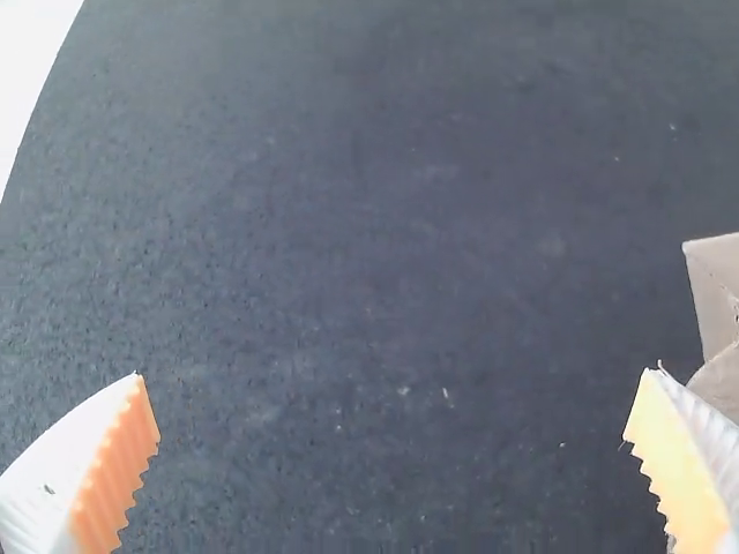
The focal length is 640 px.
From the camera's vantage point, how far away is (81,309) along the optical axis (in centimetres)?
33.6

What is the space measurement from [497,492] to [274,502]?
0.103 metres

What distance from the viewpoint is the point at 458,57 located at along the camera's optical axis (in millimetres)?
426

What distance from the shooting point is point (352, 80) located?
41.8 cm

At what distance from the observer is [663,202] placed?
35.1 centimetres

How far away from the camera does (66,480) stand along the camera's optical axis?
0.295 feet

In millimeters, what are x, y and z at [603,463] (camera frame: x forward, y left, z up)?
(276, -96, -82)

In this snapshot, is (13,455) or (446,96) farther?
(446,96)

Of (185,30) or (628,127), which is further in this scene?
(185,30)

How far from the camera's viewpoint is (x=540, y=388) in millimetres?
298

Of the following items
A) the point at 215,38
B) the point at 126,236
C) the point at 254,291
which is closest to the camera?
the point at 254,291

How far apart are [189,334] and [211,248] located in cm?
5.5

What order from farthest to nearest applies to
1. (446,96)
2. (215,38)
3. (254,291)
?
1. (215,38)
2. (446,96)
3. (254,291)

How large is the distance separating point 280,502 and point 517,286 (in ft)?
0.531

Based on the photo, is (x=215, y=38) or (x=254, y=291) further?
(x=215, y=38)

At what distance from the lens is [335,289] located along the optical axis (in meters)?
0.333

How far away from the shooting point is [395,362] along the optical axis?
31.0 centimetres

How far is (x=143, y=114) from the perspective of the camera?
419 millimetres

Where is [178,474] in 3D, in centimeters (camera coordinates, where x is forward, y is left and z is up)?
(28.4, 10.8, -9.1)

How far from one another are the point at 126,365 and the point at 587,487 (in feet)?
0.802

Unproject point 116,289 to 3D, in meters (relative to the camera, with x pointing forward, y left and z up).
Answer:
(0.342, 0.166, 0.000)

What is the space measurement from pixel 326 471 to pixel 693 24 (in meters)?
0.458

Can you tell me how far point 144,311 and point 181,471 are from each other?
98mm
